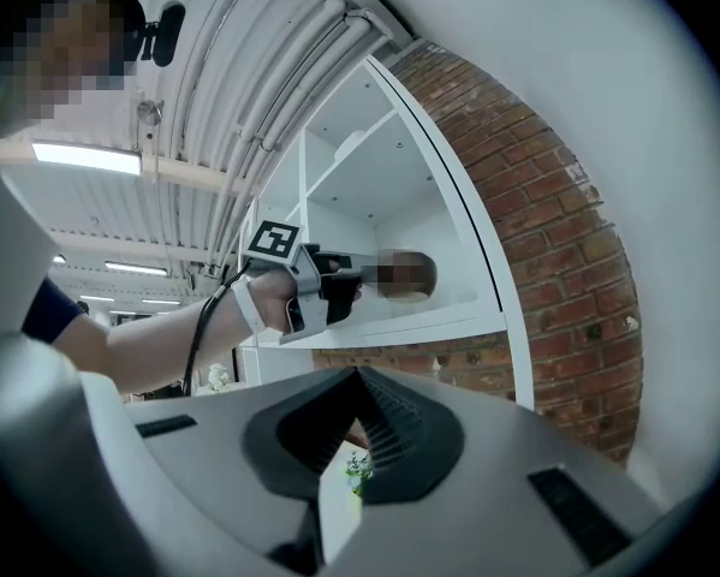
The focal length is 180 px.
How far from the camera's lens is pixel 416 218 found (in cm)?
44.6

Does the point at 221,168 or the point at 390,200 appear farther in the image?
the point at 221,168

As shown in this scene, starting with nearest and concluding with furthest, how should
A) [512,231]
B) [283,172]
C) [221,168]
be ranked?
[512,231] → [283,172] → [221,168]

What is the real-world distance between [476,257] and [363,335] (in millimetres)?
163

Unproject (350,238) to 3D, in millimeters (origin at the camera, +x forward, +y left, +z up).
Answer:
(444, 24, 126)

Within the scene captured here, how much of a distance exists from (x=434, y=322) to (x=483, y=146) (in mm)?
562

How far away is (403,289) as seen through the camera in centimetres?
26.2

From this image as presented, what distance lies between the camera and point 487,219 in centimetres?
14.1

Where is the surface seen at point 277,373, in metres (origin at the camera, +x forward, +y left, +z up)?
(0.615, 0.309, -0.321)

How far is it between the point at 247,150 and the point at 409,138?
1352 mm

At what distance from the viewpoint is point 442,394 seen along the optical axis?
2.79 inches

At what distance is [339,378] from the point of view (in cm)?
9.2

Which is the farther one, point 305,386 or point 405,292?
point 405,292

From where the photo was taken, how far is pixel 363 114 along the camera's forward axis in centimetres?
41.9

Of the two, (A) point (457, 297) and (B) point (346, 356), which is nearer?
(A) point (457, 297)

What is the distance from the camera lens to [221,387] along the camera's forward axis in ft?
3.673

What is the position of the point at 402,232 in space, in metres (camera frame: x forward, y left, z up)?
(0.476, -0.116, 0.153)

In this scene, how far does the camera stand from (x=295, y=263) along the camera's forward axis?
0.200 metres

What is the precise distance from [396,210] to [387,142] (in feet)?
0.740

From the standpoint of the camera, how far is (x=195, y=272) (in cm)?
289.7

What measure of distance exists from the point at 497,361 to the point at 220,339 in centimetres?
54.7

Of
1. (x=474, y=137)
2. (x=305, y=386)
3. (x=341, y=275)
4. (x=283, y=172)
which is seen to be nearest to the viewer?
(x=305, y=386)

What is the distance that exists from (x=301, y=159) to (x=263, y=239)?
1.227 ft
